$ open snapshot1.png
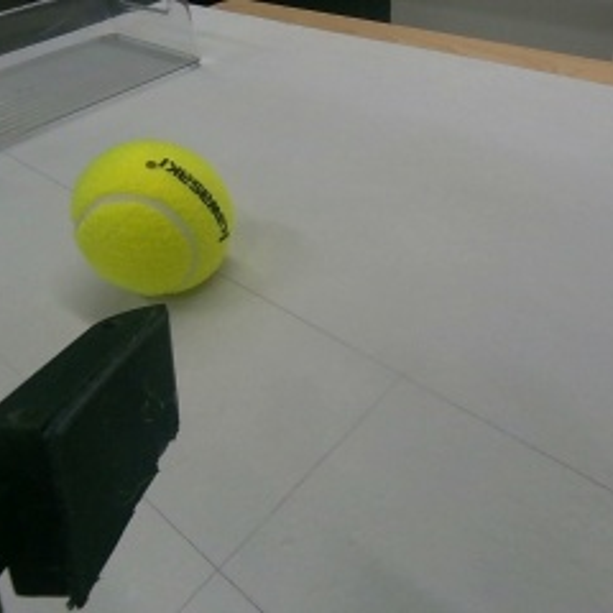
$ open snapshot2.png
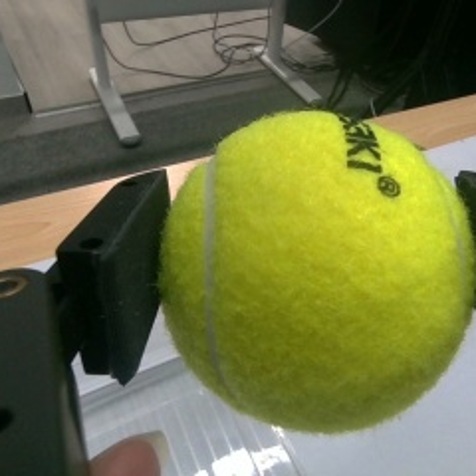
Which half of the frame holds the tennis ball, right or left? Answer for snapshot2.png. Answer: Right.
